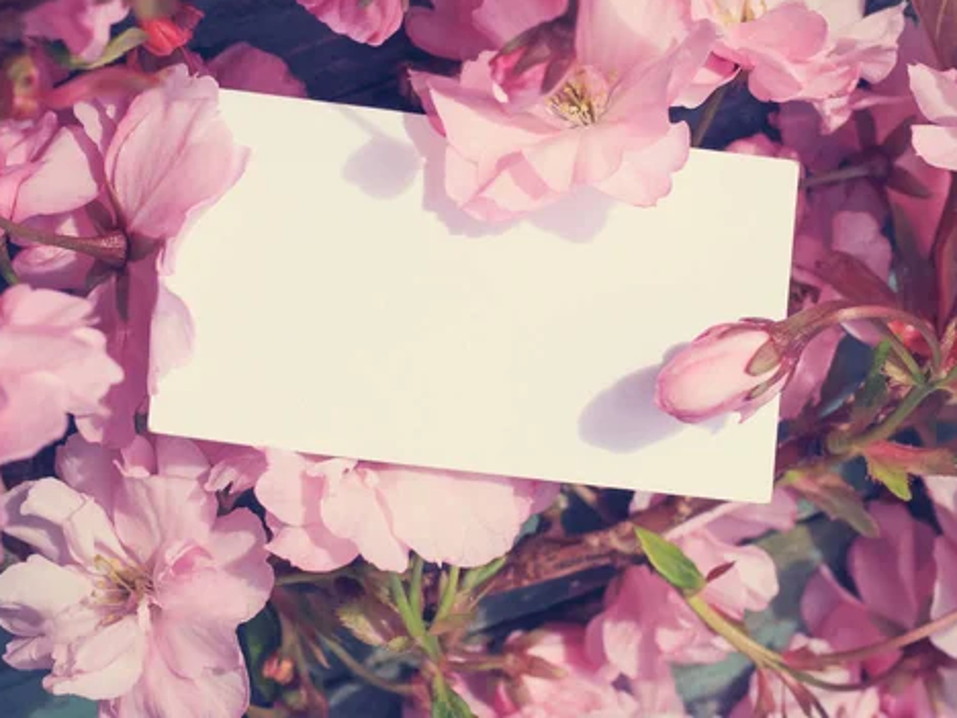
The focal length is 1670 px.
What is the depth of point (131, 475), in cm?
23.9
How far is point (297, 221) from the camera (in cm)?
23.6
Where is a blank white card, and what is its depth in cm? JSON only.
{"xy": [469, 311], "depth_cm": 23.7}
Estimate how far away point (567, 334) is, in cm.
23.8
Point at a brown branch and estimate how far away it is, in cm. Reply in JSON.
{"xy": [591, 547], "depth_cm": 28.5}
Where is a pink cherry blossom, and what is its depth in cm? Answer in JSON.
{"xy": [150, 209], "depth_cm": 22.4}
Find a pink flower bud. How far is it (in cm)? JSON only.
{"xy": [722, 373], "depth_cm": 22.5}
